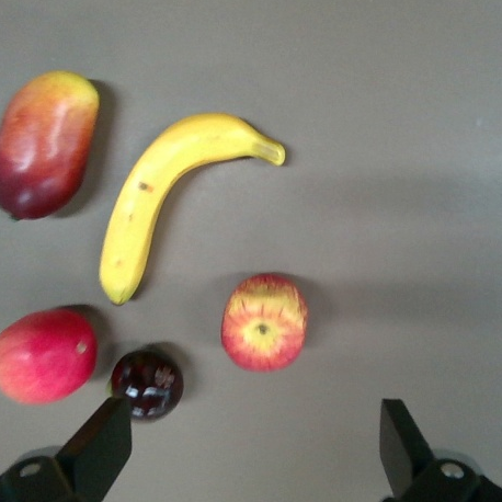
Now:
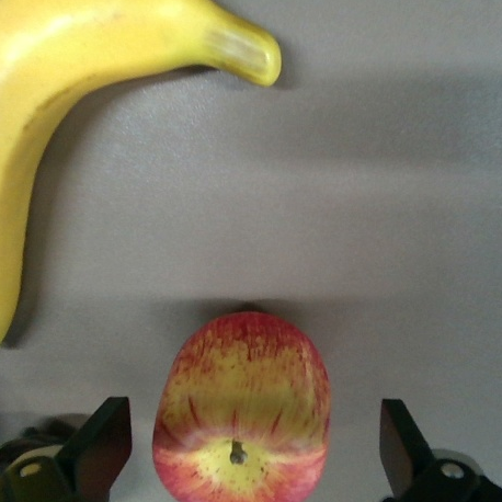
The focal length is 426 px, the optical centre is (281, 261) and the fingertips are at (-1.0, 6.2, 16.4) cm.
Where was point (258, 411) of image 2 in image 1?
[273, 305]
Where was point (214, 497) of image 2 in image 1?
[250, 353]
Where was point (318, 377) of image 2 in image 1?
[301, 300]
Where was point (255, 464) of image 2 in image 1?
[271, 334]
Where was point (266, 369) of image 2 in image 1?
[277, 292]
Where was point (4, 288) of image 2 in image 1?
[144, 261]
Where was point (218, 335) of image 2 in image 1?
[253, 281]
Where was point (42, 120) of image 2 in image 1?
[177, 179]
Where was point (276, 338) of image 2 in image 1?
[281, 282]
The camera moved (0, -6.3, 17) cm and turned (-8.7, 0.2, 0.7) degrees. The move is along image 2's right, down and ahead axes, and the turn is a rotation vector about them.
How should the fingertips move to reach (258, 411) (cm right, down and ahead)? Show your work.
Same point in image 1: (273, 305)
Lens distortion: small
With the camera's turn undone = (273, 305) rotated by (8.7, -0.2, -0.7) degrees = (272, 240)
Shift in y = 240 - 411 = -171 px
Pixels from centre = 240 - 261 = -21 px
Depth = (focal length × move down - pixels from centre × move ahead) / shift = (426 × (-6.3) - (-21) × 17) / (-171) = (-2683.8 - (-357)) / (-171) = -2326.8 / (-171) = 13.6 cm
Right of the camera = (x - centre x) × depth / focal length = (258 - 281) × 13.6 / 426 = -0.7 cm
Down from the camera = (y - centre y) × depth / focal length = (411 - 261) × 13.6 / 426 = 4.8 cm
Offset = (right, down, depth) - fingertips = (-0.7, 4.8, 13.6) - (-1.0, 6.2, 16.4) = (0.3, -1.4, -2.8) cm
Between the fingers? maybe
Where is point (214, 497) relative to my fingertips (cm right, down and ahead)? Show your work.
Same point in image 1: (250, 353)
Lens distortion: small
With the camera's turn undone = (250, 353) rotated by (8.7, -0.2, -0.7) degrees = (250, 287)
Shift in y = 287 - 497 = -210 px
Pixels from centre = 287 - 261 = 26 px
Depth = (focal length × move down - pixels from centre × move ahead) / shift = (426 × (-6.3) - 26 × 17) / (-210) = (-2683.8 - 442) / (-210) = -3125.8 / (-210) = 14.9 cm
Right of the camera = (x - centre x) × depth / focal length = (214 - 281) × 14.9 / 426 = -2.3 cm
Down from the camera = (y - centre y) × depth / focal length = (497 - 261) × 14.9 / 426 = 8.3 cm
Offset = (right, down, depth) - fingertips = (-2.3, 8.3, 14.9) - (-1.0, 6.2, 16.4) = (-1.3, 2.1, -1.5) cm
Between the fingers? no
